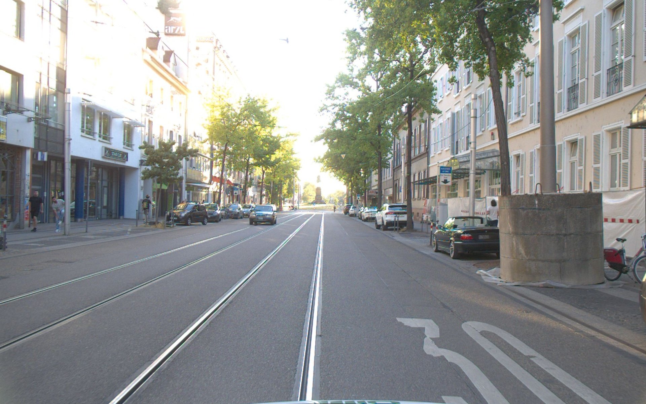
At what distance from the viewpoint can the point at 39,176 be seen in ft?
95.2

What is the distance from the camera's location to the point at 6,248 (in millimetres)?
15671

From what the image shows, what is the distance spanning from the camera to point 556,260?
1125 centimetres

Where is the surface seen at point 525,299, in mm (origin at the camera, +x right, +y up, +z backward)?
(3435, -1668, -9472)

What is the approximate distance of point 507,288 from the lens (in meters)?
10.6

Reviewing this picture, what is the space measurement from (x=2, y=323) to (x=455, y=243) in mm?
13339

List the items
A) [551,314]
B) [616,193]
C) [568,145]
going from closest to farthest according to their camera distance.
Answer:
[551,314] < [616,193] < [568,145]

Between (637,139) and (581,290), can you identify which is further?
(637,139)

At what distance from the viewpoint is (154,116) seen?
4331 centimetres

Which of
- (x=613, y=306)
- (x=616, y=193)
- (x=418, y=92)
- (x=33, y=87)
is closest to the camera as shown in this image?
(x=613, y=306)

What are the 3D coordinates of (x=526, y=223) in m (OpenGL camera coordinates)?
(4.24, -0.50, -11.60)

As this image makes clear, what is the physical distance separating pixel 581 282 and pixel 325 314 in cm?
642

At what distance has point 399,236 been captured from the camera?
2819cm

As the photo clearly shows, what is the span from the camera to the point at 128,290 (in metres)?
9.09

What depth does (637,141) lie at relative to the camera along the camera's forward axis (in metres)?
16.3

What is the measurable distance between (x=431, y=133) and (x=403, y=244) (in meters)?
27.2

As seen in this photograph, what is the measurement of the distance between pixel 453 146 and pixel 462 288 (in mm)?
29605

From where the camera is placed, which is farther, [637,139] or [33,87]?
[33,87]

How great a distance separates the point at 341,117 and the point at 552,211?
125 ft

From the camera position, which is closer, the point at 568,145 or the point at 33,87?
the point at 568,145

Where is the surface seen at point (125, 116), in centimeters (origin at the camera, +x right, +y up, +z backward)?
(-1304, 501, -3491)

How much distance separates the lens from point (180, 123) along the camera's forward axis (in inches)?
2018

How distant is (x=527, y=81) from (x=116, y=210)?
29.5m
